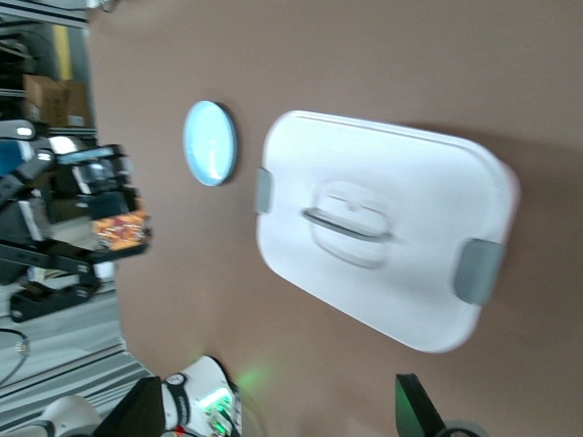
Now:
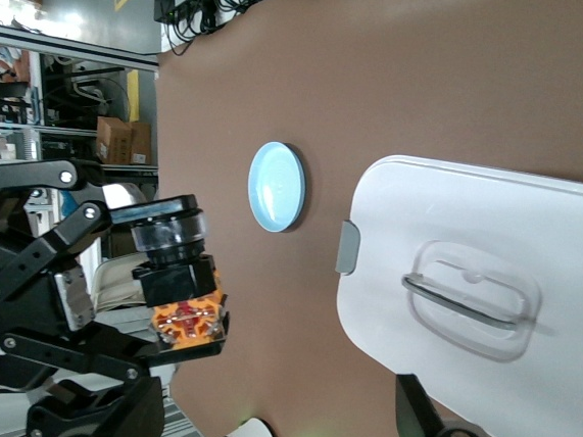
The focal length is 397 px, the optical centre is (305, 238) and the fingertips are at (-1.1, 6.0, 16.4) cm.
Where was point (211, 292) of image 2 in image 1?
[135, 210]
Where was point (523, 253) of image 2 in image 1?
[384, 185]
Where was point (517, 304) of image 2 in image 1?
[382, 224]
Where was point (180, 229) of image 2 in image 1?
[111, 167]
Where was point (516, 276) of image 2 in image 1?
[381, 202]
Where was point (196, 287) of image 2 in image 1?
[125, 207]
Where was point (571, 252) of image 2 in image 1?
[413, 181]
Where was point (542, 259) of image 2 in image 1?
[396, 188]
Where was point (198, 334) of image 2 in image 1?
[128, 239]
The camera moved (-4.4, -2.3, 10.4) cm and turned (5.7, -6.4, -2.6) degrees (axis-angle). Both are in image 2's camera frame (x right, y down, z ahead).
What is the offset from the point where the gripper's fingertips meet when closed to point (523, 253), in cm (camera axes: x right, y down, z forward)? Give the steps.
Same point in image 1: (384, 185)
Lens distortion: small
Without the rotation = (384, 185) rotated by (-5.7, 6.4, 2.6) degrees = (432, 229)
Shift in x = 432 - 523 = -91 px
Pixels from centre = 432 - 305 = 127 px
Depth = (focal length × move right - pixels from centre × move ahead) / shift = (397 × (-4.4) - 127 × 10.4) / (-91) = (-1746.8 - 1320.8) / (-91) = -3067.6 / (-91) = 33.7 cm
Right of the camera ≈ 18.7 cm
Down from the camera ≈ 1.3 cm
From the fingertips = (right, down, depth) - fingertips = (18.7, 1.3, 33.7) - (-1.1, 6.0, 16.4) = (19.8, -4.7, 17.3) cm
Is that point where the fingertips would close? no
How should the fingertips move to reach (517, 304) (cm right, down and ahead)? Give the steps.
Same point in image 1: (382, 224)
Lens distortion: small
Without the rotation = (382, 224) rotated by (-5.7, 6.4, 2.6) degrees = (429, 268)
Shift in x = 429 - 517 = -88 px
Pixels from centre = 429 - 305 = 124 px
Depth = (focal length × move right - pixels from centre × move ahead) / shift = (397 × (-4.4) - 124 × 10.4) / (-88) = (-1746.8 - 1289.6) / (-88) = -3036.4 / (-88) = 34.5 cm
Right of the camera ≈ 18.6 cm
Down from the camera ≈ 5.8 cm
From the fingertips = (right, down, depth) - fingertips = (18.6, 5.8, 34.5) - (-1.1, 6.0, 16.4) = (19.7, -0.2, 18.1) cm
Is that point where the fingertips would close? no
